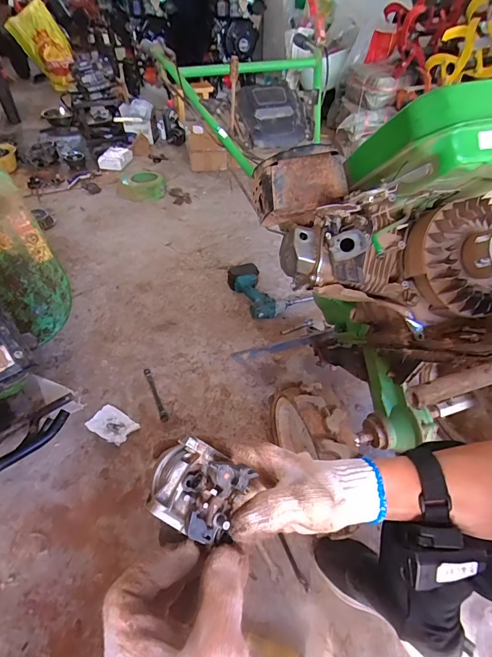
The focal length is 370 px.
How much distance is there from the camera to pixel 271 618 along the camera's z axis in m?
0.687

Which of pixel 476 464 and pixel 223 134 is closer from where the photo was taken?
pixel 476 464

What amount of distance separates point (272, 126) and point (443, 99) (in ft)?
2.328

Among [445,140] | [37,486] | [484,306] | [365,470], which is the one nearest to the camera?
[365,470]

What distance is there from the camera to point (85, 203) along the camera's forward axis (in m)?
2.062

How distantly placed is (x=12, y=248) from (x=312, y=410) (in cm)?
84.8

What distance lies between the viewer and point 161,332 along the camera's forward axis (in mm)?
1320

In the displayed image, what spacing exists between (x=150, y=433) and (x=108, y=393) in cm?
21.2

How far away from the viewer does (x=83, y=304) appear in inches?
55.87

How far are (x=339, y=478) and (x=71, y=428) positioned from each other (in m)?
0.903

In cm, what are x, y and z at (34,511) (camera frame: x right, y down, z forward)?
(-48.4, 41.8, 84.5)

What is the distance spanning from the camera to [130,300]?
1.455 m

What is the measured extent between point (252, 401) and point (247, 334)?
299mm

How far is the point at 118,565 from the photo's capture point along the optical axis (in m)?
0.763

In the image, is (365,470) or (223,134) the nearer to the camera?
(365,470)

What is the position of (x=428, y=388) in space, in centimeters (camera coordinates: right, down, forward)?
(18.7, 6.1, 37.7)

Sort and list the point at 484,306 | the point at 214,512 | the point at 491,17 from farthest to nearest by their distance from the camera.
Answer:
1. the point at 491,17
2. the point at 484,306
3. the point at 214,512

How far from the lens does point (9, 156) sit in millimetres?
2314

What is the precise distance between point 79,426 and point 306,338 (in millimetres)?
669

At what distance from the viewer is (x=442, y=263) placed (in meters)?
0.500

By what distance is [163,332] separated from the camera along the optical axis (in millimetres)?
1319

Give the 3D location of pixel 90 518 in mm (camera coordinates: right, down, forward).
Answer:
(-347, 424, 824)

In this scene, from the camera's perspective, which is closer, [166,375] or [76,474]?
[76,474]
